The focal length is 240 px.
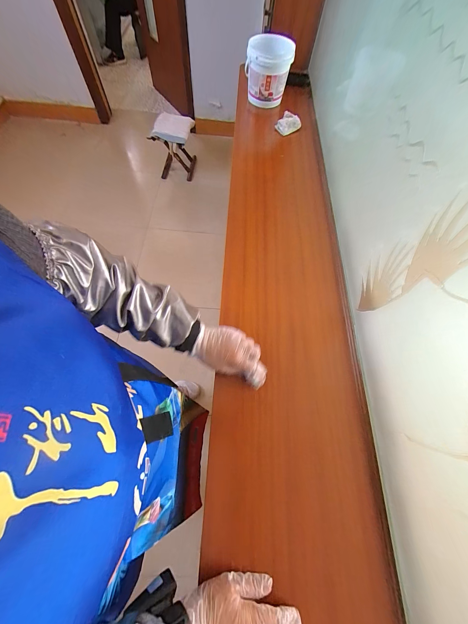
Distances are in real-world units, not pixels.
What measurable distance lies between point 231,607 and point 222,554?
0.11 metres

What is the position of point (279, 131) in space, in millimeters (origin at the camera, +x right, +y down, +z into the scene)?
(178, -698, 910)

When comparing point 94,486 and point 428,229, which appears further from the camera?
point 428,229

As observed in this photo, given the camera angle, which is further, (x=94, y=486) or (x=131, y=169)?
(x=131, y=169)

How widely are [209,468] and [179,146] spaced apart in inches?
75.88

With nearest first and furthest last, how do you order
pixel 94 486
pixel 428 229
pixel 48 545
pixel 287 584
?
1. pixel 48 545
2. pixel 94 486
3. pixel 428 229
4. pixel 287 584

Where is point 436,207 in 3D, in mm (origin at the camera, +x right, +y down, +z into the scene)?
(296, -153, 344)

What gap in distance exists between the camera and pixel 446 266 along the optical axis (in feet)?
1.06

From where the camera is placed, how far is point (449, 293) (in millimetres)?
316

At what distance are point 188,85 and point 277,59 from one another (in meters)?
1.40

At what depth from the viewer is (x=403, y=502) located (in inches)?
15.88

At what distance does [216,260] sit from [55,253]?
1.41m

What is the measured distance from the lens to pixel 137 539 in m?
0.31

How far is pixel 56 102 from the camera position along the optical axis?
76.71 inches

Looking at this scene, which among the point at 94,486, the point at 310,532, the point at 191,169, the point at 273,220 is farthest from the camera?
the point at 191,169

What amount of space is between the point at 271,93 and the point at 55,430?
1254mm

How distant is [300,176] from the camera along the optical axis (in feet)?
2.46

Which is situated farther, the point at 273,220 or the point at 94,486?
the point at 273,220

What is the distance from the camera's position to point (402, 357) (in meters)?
0.42

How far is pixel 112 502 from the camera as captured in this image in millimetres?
184

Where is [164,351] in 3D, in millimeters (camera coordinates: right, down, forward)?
(-376, 212, 1267)

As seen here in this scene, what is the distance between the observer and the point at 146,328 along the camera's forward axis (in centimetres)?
37.8

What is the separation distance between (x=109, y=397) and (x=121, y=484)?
71mm
